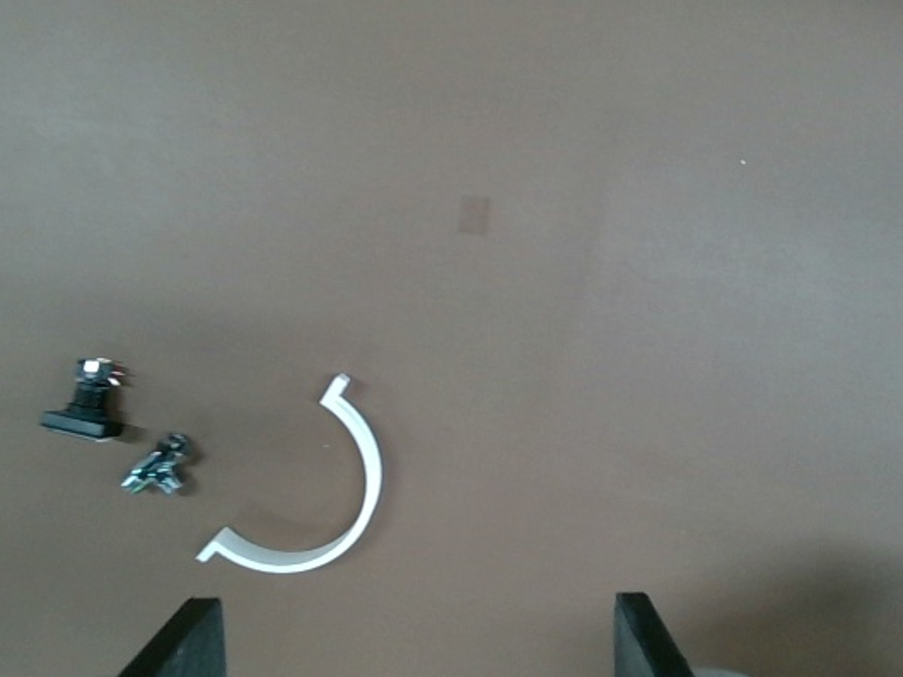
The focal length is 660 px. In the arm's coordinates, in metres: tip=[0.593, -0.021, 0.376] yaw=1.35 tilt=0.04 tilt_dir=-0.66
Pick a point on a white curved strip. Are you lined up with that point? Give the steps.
White curved strip: at (229, 544)
Where the gripper would land: (461, 377)
Offset right in the picture ≈ -0.196 m
Offset up in the picture ≈ -0.136 m
Picture right, in the arm's axes = (cos(yaw), sin(yaw)) = (cos(1.35), sin(1.35)) = (0.219, 0.976)
Picture up, in the arm's axes = (-sin(yaw), cos(yaw)) = (-0.976, 0.219)
Move = offset right × picture right + offset up × picture up = -0.196 × (0.219, 0.976) + (-0.136) × (-0.976, 0.219) = (0.090, -0.221) m
Goal = tip + move = (0.593, -0.021) + (0.090, -0.221) = (0.683, -0.242) m
Distance to move = √(0.090² + (-0.221)²) = 0.239 m
Lined up (within 0.02 m)? 0.239 ≥ 0.02, so no
